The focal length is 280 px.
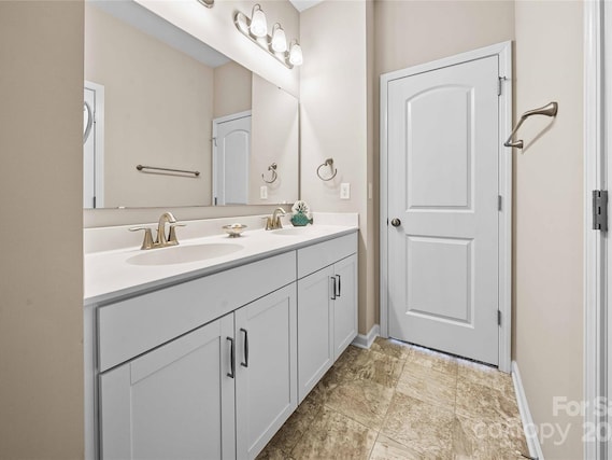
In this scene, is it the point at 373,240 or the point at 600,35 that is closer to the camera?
the point at 600,35

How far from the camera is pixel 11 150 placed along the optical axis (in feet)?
1.51

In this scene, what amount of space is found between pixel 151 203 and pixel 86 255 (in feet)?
1.13

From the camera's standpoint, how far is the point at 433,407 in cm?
135

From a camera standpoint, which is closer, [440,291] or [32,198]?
[32,198]

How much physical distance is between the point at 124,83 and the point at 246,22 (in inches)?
38.4

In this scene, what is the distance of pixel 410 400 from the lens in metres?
1.41

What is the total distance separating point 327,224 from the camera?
6.84 ft

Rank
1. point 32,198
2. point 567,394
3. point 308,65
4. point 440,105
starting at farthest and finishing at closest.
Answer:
point 308,65, point 440,105, point 567,394, point 32,198

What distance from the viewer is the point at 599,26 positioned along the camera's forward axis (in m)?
0.60

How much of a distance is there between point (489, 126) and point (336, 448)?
1.88 metres

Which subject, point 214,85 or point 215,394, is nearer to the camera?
point 215,394

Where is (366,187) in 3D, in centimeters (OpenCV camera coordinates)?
(43, -29, 191)

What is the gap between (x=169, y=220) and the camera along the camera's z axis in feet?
4.14

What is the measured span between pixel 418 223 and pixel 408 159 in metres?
0.45

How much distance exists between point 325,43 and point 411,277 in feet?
6.11

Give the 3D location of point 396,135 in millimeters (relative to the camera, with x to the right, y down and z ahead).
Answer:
(650, -676, 1934)

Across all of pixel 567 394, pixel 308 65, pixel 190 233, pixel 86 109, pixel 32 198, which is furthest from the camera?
pixel 308 65

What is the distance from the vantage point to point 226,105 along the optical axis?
5.41 ft

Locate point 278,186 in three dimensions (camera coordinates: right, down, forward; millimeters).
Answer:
(-199, -317, 2042)

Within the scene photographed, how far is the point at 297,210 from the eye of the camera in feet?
6.90

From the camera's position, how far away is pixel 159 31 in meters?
1.35

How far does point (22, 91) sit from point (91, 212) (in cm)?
78
